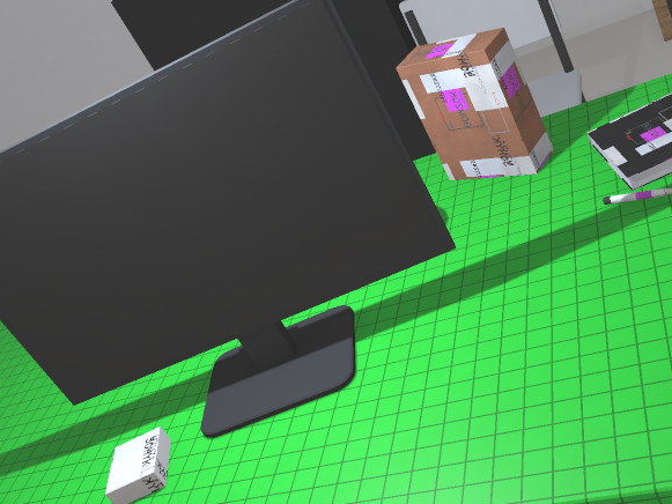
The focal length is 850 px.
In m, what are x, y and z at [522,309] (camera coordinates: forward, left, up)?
(0.993, -0.218, -0.067)

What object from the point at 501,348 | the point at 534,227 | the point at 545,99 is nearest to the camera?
the point at 501,348

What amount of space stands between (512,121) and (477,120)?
0.185 feet

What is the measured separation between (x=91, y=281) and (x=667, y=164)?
733 millimetres

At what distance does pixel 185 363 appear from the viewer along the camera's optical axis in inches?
49.59

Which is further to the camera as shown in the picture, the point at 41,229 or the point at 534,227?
the point at 534,227

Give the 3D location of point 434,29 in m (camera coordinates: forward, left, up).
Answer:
(2.602, -0.302, 0.684)

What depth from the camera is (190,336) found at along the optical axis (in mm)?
1090

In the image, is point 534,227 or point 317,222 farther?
point 534,227

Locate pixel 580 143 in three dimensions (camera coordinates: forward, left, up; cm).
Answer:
(123.3, -35.4, 15.7)

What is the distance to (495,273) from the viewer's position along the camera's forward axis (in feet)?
3.527

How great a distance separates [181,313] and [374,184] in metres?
0.302

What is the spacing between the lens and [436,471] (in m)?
0.852

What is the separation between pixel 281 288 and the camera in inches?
41.34

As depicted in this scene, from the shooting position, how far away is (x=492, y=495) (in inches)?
31.30

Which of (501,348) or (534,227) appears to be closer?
(501,348)

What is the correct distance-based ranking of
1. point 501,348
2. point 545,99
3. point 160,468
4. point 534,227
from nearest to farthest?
point 501,348
point 160,468
point 534,227
point 545,99

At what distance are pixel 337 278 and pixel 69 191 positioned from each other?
333 millimetres

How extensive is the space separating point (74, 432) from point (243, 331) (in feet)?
1.166

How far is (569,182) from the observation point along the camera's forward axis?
1.164 meters

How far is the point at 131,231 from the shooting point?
1.010 metres

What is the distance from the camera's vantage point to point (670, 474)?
72.4 cm

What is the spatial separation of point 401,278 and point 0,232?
20.52 inches
